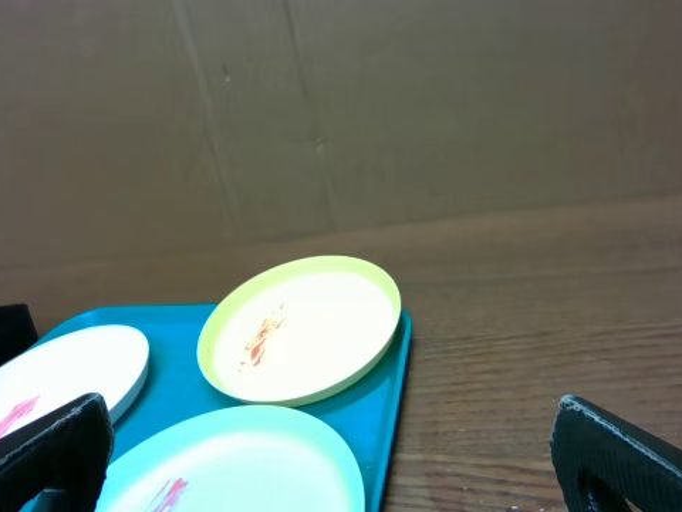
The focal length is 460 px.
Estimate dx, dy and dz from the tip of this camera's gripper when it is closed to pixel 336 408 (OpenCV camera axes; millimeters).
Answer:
(-1, 78, 245)

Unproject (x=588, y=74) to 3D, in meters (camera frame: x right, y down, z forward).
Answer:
(0.270, -0.197, 0.504)

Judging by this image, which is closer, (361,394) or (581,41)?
(361,394)

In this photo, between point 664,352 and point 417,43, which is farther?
point 417,43

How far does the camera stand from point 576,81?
509 mm

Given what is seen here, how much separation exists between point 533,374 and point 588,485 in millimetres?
273

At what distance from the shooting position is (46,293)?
2.149 ft

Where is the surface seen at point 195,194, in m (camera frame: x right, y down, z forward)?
(-0.212, -0.090, 0.666)

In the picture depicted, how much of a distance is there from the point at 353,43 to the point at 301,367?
376 millimetres

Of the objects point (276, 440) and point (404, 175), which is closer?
point (276, 440)

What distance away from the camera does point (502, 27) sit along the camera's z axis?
19.64 inches

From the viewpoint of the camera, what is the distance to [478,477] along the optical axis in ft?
0.899

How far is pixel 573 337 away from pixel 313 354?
0.208m

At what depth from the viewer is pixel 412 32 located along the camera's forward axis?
0.518 m

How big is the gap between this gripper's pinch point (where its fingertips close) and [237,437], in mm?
253

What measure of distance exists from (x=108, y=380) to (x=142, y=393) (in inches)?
1.89

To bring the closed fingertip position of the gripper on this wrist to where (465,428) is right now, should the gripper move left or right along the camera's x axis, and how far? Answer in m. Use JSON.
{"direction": "right", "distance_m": 0.085}

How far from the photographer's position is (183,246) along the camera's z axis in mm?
712

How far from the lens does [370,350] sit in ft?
1.229

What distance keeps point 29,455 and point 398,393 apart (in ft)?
0.927

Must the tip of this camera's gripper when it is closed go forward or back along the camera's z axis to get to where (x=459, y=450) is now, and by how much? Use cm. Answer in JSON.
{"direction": "forward", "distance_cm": 19.7}

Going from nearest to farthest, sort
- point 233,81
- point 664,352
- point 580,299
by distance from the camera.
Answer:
1. point 664,352
2. point 580,299
3. point 233,81

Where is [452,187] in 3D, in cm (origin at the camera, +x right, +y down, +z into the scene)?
(14.2, -8.8, 59.0)

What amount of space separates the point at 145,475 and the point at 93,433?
25.9 centimetres

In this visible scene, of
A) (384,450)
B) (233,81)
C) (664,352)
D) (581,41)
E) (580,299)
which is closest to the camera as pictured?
(384,450)

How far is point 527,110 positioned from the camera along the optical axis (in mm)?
532

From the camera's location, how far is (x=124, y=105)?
2.053 ft
